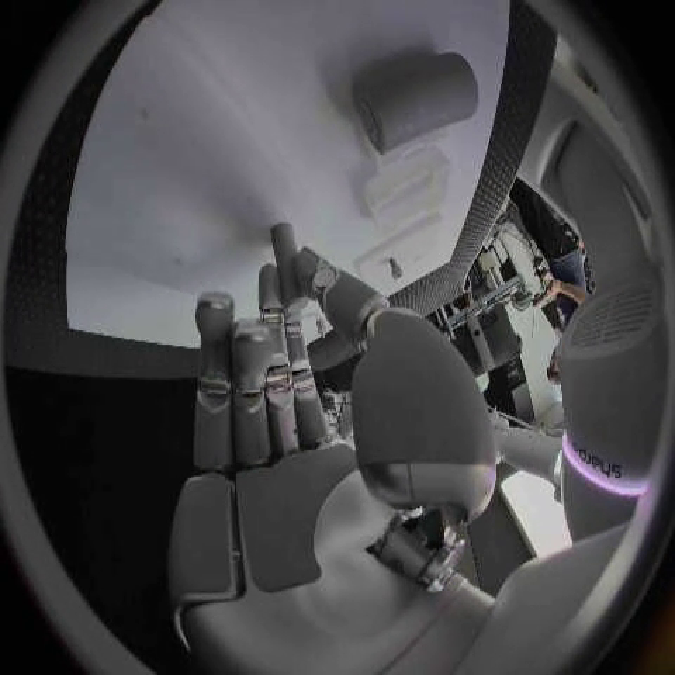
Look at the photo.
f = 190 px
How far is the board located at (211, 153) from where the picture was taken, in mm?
62 mm
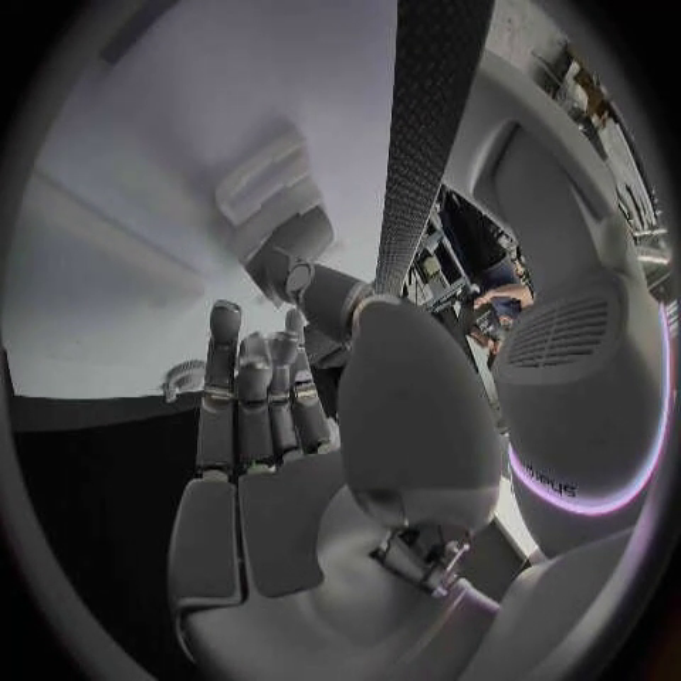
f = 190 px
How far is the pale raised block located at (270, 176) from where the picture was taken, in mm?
93 mm
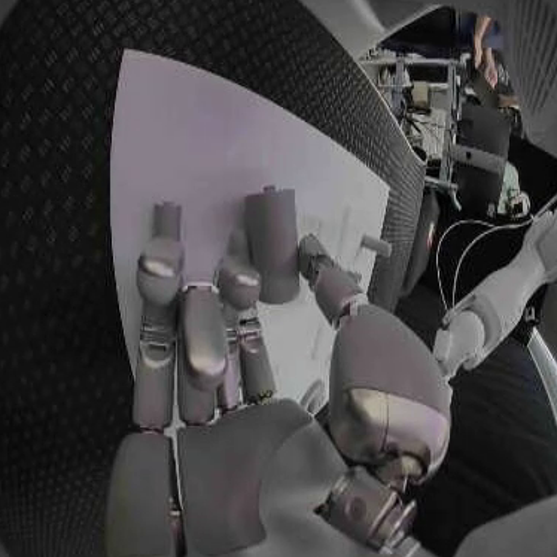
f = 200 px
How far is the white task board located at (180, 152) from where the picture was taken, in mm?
98 mm
